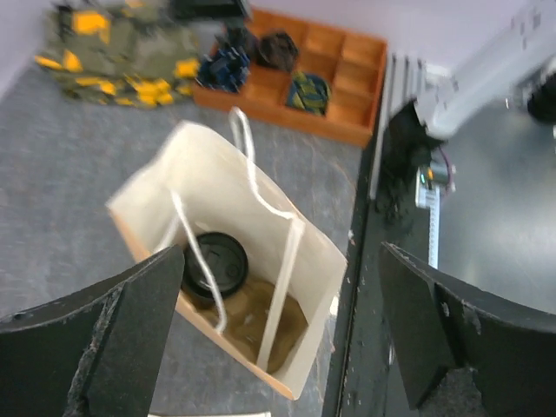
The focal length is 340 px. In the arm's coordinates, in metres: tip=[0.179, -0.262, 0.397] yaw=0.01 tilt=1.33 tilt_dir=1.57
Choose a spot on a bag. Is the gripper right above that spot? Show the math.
Bag: at (200, 178)
Where the gripper would land: (268, 338)
Error right in the image ≈ -0.080 m
Error up in the image ≈ 0.145 m
Image right, in the arm's axes = (cos(yaw), sin(yaw)) = (cos(0.01), sin(0.01)) = (1.000, 0.010)
Image up, in the arm's axes = (-sin(yaw), cos(yaw)) = (-0.010, 1.000)
Move = error right × image right + error up × image up = -0.080 × (1.000, 0.010) + 0.145 × (-0.010, 1.000) = (-0.081, 0.144) m
New position = tip + move = (0.179, -0.262) + (-0.081, 0.144) = (0.098, -0.118) m
Distance to move = √((-0.081)² + 0.144²) = 0.165 m
Lined up (within 0.02 m)? 0.165 ≥ 0.02, so no
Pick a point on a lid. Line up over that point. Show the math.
Lid: at (224, 254)
Where the gripper would land: (268, 338)
Error right in the image ≈ -0.058 m
Error up in the image ≈ 0.089 m
Image right, in the arm's axes = (cos(yaw), sin(yaw)) = (cos(0.01), sin(0.01)) = (1.000, 0.010)
Image up, in the arm's axes = (-sin(yaw), cos(yaw)) = (-0.010, 1.000)
Move = error right × image right + error up × image up = -0.058 × (1.000, 0.010) + 0.089 × (-0.010, 1.000) = (-0.059, 0.088) m
New position = tip + move = (0.179, -0.262) + (-0.059, 0.088) = (0.120, -0.174) m
Distance to move = √((-0.059)² + 0.088²) = 0.106 m
Lined up before the move (within 0.02 m)? 0.106 ≥ 0.02, so no
